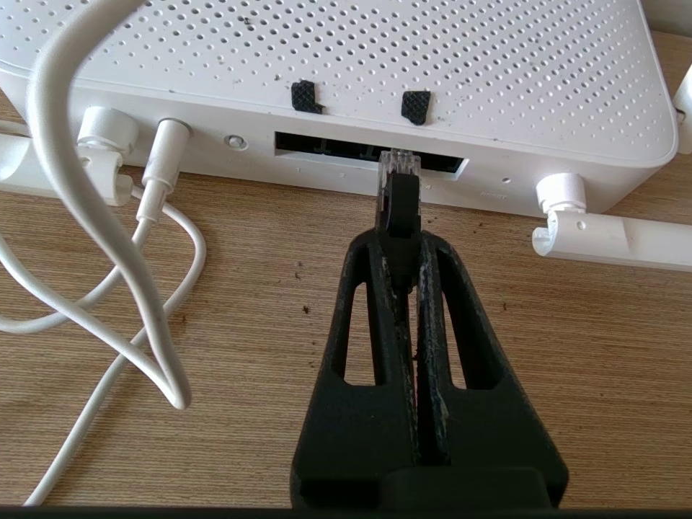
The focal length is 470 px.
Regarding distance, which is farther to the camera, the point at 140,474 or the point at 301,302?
the point at 301,302

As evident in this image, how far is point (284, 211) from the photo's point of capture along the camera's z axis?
15.1 cm

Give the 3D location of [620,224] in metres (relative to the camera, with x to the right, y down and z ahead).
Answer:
(0.080, -0.010, 0.134)

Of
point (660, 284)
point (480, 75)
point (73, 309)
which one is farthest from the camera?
point (660, 284)

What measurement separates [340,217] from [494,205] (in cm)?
5.1

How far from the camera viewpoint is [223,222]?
0.15 meters

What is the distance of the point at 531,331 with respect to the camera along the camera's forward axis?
14.4 centimetres

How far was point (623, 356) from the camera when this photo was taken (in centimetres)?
14.4

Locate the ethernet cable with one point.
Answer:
[398, 206]

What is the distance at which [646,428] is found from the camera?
0.445ft

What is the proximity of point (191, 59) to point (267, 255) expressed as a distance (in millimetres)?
57

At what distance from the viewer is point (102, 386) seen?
120mm

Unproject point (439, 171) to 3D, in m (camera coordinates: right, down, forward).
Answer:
(0.028, -0.027, 0.143)

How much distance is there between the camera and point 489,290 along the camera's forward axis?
14.9 centimetres

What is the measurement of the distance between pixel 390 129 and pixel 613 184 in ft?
0.24

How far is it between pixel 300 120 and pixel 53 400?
3.75 inches

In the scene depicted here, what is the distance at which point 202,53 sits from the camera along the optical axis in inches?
5.00

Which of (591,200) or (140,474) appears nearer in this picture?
(140,474)
